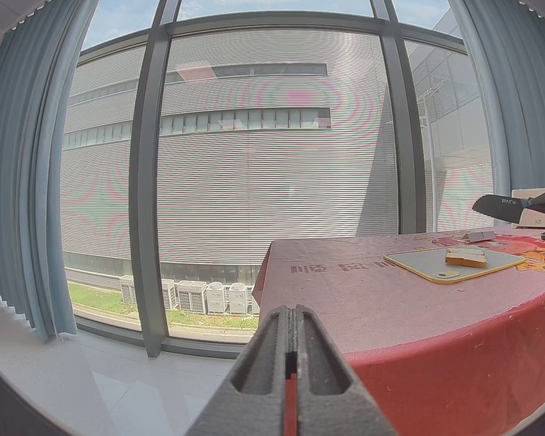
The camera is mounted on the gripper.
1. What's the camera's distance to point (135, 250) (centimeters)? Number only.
105.9
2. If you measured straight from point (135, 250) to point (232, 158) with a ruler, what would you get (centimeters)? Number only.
71.4
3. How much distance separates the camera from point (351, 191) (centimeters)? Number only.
115.1
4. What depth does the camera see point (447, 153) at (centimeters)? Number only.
105.3
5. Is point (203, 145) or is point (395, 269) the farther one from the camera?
point (203, 145)
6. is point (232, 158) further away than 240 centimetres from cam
no
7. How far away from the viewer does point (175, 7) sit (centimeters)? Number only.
104.4
